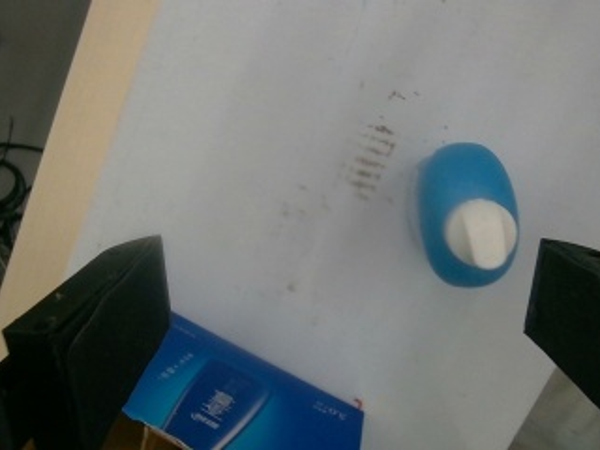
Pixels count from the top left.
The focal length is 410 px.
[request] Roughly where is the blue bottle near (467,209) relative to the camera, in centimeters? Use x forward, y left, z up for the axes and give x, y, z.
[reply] 20.2, -8.0, 0.8
